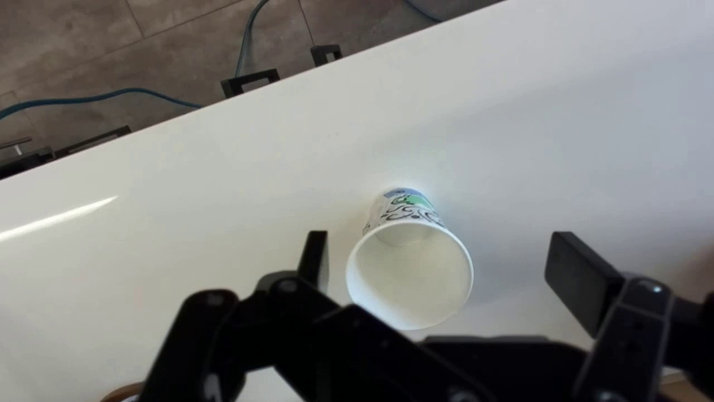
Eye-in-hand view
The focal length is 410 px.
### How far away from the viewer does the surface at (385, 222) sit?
Depth: 28.1 centimetres.

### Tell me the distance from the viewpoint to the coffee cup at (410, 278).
Its depth is about 34.2 centimetres.

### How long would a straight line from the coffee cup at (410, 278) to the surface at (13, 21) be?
They're about 151.6 centimetres apart.

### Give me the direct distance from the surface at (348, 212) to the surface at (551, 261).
I get 25.2 centimetres.

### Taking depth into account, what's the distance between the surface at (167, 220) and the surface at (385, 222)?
24.5 centimetres

